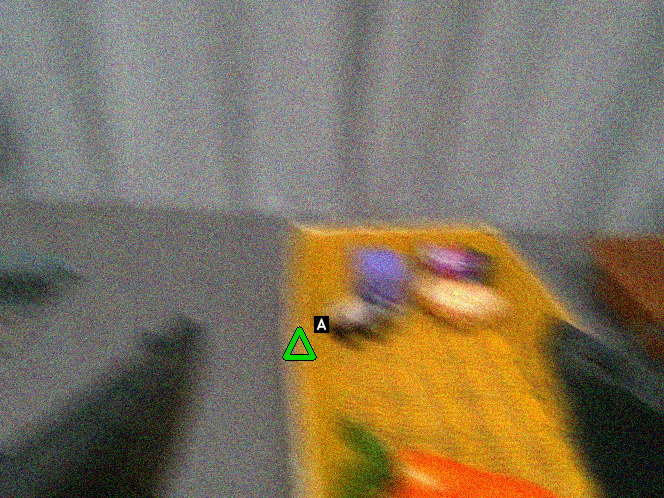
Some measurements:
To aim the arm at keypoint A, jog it 0.039 meters left and 0.192 meters down.
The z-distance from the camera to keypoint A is 0.378 meters.
